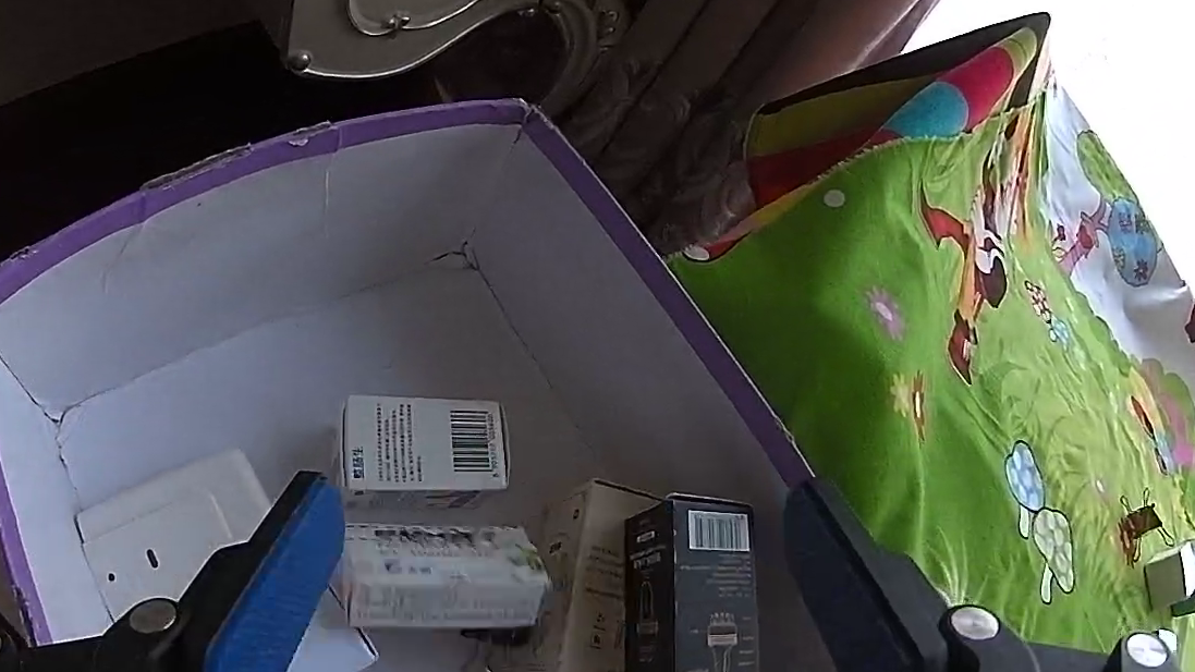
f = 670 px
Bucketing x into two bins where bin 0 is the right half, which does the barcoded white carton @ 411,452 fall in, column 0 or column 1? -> column 1
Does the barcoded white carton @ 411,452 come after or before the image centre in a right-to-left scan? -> after
